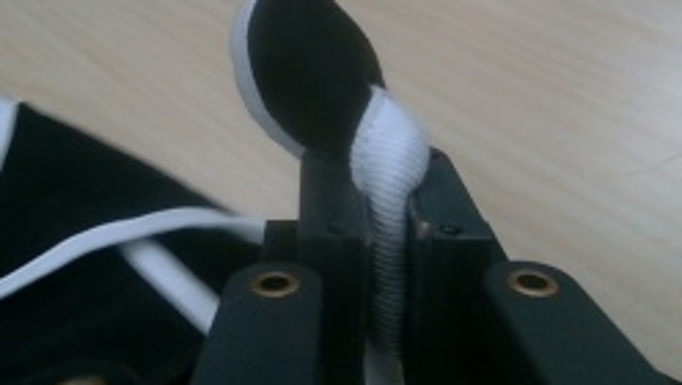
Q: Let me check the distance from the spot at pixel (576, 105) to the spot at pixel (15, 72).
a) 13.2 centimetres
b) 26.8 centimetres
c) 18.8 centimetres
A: b)
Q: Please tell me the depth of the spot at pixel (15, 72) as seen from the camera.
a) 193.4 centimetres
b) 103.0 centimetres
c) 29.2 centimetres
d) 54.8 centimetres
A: c)
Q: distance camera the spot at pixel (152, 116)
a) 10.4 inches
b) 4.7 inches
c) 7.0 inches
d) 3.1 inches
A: a)
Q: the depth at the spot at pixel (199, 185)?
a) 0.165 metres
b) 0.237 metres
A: b)
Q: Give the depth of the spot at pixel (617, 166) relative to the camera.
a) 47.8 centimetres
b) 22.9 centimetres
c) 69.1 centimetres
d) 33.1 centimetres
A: b)
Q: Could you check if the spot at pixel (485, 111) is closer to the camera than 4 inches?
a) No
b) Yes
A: a)
